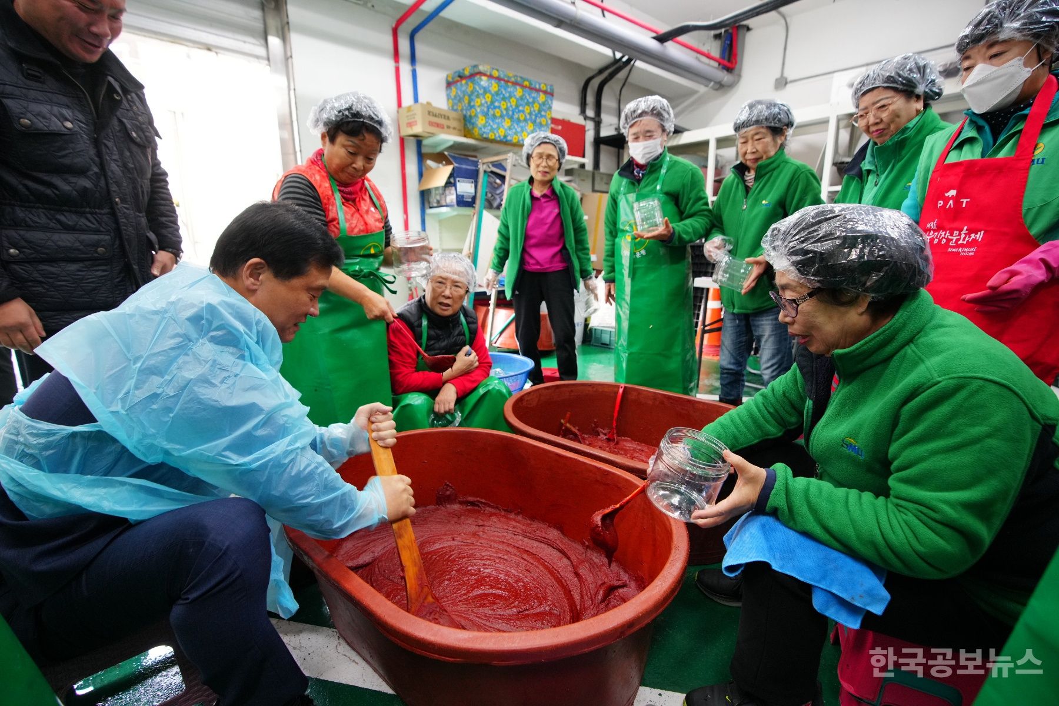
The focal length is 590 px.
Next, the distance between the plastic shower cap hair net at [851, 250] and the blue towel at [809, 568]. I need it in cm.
48.9 cm.
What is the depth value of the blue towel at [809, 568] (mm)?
890 mm.
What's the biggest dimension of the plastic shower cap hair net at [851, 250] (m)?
0.264 m.
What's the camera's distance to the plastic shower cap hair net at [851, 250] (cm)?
90.9 cm.
